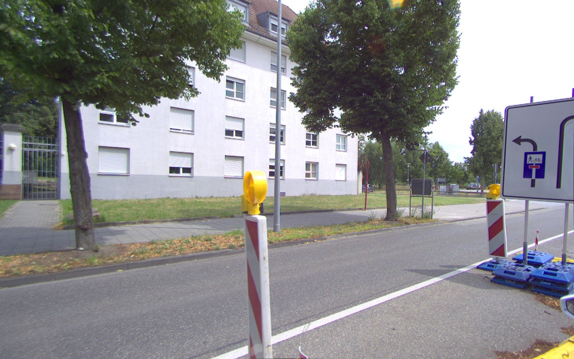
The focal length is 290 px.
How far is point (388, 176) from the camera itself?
1143 cm

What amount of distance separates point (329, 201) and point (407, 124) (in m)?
7.94

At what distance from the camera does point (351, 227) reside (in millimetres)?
9551

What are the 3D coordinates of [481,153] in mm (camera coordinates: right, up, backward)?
(27805, 3986, -42477)

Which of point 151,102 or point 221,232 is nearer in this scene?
point 151,102

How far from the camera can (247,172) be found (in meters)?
21.9

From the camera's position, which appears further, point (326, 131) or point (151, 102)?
point (326, 131)

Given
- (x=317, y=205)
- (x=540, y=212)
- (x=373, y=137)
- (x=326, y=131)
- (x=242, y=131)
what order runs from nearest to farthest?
(x=373, y=137) → (x=317, y=205) → (x=540, y=212) → (x=242, y=131) → (x=326, y=131)

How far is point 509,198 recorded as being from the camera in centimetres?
552

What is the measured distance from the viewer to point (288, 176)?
2430 centimetres

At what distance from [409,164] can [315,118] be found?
51.4 metres

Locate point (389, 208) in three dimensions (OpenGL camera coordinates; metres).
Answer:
(3.90, -1.02, -11.48)

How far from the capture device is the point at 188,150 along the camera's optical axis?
19.3m

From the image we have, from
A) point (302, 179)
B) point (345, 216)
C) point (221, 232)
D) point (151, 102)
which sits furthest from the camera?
point (302, 179)

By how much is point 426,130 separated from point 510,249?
19.6 ft

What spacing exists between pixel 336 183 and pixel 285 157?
6509mm

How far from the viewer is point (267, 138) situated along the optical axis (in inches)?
902

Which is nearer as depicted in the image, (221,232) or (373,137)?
(221,232)

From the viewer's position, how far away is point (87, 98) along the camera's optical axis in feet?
18.5

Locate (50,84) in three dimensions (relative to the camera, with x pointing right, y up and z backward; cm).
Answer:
(-424, 165, -523)

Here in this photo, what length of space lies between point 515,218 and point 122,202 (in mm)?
18226

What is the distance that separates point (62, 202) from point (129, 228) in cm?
737

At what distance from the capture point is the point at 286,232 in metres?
8.40
